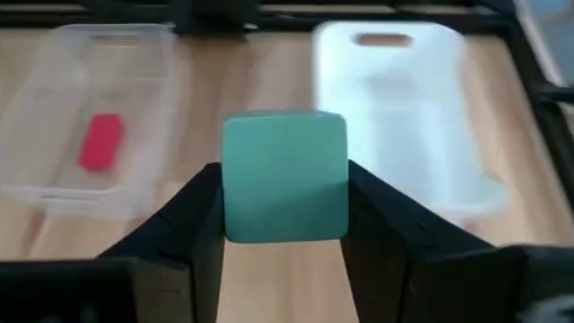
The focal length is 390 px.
<question>Okay, and how long is the red block at (x=104, y=135)?
A. 3.5 cm
B. 6.6 cm</question>
<answer>B.</answer>
<question>Estimate the small teal block at (x=285, y=147)'s real width, not how big it looks in the image.
A. 3.0 cm
B. 4.3 cm</question>
<answer>A.</answer>
<question>For the red block at (x=104, y=135), is its width over 2 cm?
A. No
B. Yes</question>
<answer>B.</answer>
